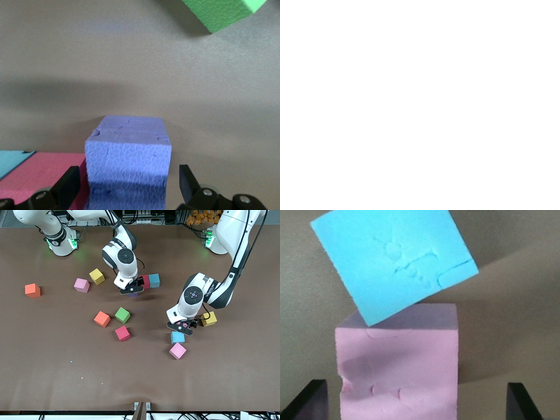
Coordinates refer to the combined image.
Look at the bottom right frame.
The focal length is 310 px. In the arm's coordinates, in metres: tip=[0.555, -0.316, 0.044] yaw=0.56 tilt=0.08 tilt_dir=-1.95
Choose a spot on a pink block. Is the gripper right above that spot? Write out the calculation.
Pink block: pixel (401, 378)
Spot straight below the gripper: (417, 398)
Error right in the image ≈ -0.007 m
Error up in the image ≈ 0.015 m
Image right, in the arm's axes = (cos(yaw), sin(yaw)) = (cos(0.56), sin(0.56)) = (0.847, 0.531)
Image up, in the arm's axes = (-sin(yaw), cos(yaw)) = (-0.531, 0.847)
Move = error right · image right + error up · image up = -0.007 · (0.847, 0.531) + 0.015 · (-0.531, 0.847) = (-0.014, 0.009) m
Target = tip + move = (0.555, -0.316) + (-0.014, 0.009) = (0.541, -0.307) m
Length of the move = √((-0.014)² + 0.009²) = 0.017 m
Lined up (within 0.02 m)? 0.017 < 0.02, so yes
